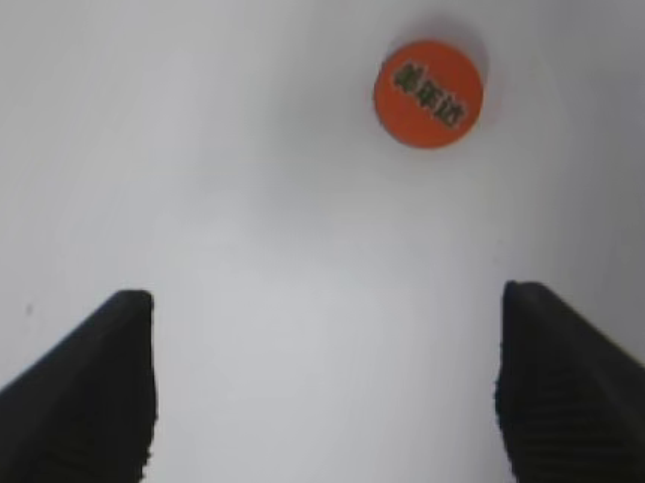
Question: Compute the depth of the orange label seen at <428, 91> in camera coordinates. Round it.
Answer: Roughly 7 inches.

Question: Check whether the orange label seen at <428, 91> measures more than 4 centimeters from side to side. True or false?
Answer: false

